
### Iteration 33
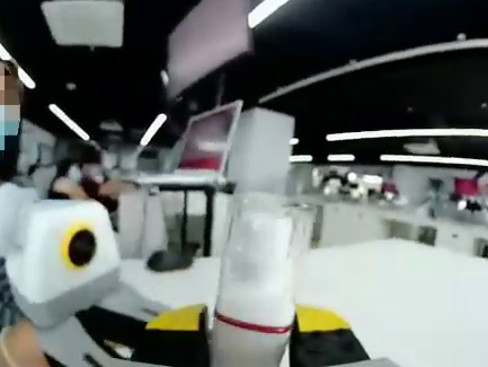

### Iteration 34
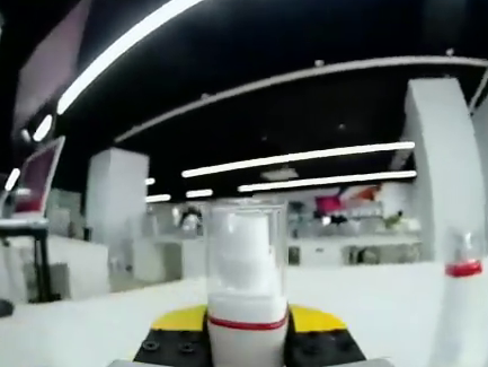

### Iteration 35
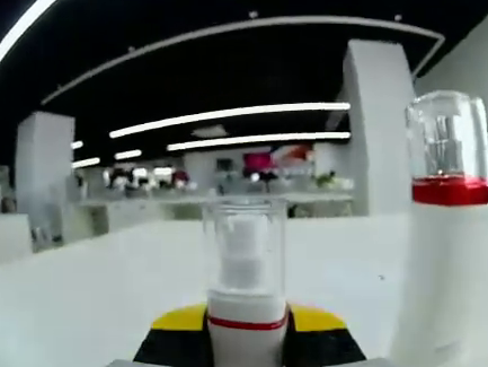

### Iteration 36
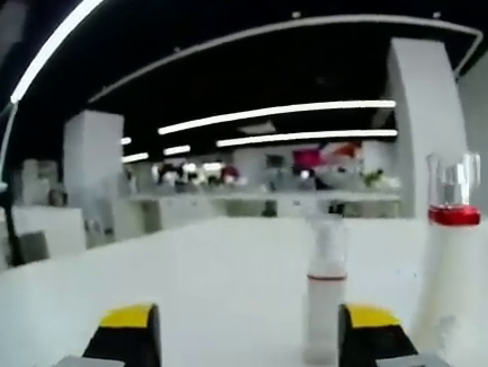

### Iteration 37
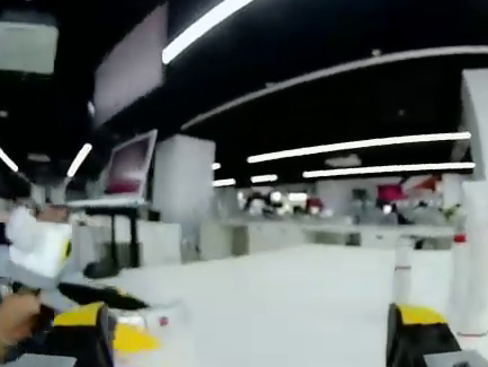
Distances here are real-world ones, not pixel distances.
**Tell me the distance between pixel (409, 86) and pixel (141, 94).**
335.3 cm

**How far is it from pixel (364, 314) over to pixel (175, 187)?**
455.6 cm

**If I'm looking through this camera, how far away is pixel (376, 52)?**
199.9 cm

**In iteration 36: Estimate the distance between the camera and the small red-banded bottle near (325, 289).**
15.1 cm

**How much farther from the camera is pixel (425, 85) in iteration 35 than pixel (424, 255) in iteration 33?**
201.0 cm

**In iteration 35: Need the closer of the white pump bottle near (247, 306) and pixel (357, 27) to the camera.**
the white pump bottle near (247, 306)

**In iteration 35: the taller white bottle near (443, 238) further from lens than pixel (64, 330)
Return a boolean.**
false

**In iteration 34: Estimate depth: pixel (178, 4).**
138.6 cm

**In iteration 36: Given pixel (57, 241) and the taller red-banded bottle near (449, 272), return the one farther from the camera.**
pixel (57, 241)

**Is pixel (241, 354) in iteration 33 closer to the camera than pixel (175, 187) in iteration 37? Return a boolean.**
true

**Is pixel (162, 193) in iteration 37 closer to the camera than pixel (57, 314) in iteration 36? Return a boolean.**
false

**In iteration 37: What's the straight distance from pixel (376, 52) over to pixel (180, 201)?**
409.9 cm

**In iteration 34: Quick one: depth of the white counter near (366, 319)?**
33.3 cm

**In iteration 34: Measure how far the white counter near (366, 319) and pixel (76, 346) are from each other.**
47.4 cm

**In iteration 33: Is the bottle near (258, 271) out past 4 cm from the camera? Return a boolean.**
true

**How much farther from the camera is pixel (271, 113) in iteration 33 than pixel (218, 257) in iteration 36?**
443.3 cm

